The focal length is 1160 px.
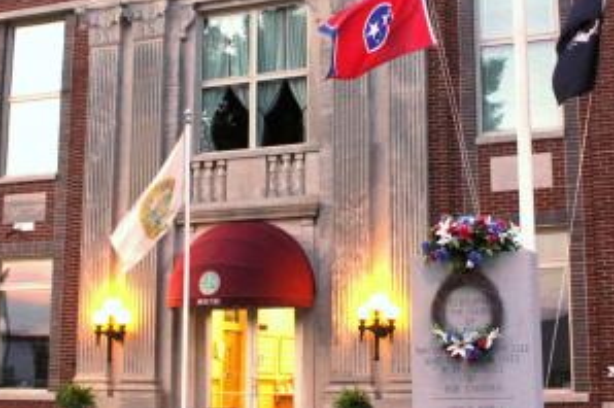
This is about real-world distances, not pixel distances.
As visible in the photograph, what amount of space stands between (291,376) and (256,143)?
3.73 meters

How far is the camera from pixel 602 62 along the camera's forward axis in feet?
55.0

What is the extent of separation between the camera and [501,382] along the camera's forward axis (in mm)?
9029

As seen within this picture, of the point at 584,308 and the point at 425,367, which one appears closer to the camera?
the point at 425,367

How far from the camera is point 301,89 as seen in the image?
60.6 ft

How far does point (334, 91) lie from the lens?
17.9 m

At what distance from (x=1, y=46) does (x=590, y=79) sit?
516 inches

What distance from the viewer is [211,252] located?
17.0m

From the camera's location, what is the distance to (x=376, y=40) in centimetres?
1257

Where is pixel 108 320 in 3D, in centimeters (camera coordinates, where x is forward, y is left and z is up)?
(1839, 313, -183)

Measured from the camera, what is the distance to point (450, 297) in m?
9.31

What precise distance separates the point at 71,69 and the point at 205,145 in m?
3.16

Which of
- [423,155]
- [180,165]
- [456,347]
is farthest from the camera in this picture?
[423,155]

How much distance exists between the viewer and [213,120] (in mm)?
19090

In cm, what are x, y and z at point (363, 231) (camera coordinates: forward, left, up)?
(1729, -85, -41)

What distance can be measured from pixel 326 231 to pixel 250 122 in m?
2.41

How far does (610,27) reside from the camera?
54.8 ft

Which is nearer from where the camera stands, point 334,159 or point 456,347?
point 456,347

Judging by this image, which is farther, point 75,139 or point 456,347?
point 75,139

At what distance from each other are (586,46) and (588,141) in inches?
217

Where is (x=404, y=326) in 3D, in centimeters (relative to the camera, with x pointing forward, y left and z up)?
(1690, -142, -178)

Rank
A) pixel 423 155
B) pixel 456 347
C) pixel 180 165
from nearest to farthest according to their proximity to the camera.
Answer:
pixel 456 347, pixel 180 165, pixel 423 155

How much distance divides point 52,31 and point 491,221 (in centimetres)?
1346
